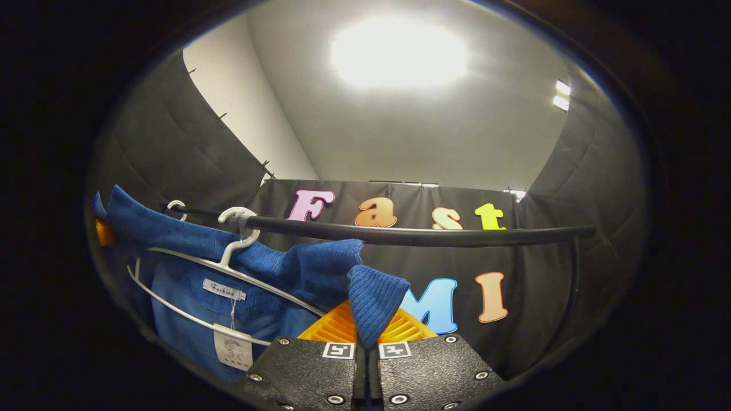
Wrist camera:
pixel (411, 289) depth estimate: 67.4 centimetres
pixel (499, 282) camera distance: 62.6 centimetres
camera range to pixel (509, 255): 71.8 centimetres
